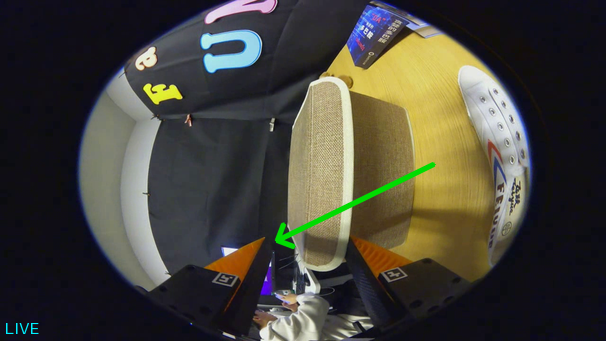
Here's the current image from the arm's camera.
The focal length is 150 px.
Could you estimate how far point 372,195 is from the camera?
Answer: Roughly 0.187 m
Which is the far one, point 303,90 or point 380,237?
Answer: Point 303,90
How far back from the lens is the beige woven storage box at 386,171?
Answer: Roughly 0.196 m
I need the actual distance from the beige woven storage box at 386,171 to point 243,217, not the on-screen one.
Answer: Roughly 1.015 m
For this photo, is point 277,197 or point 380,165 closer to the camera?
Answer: Point 380,165
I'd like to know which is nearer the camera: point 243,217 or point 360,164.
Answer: Point 360,164
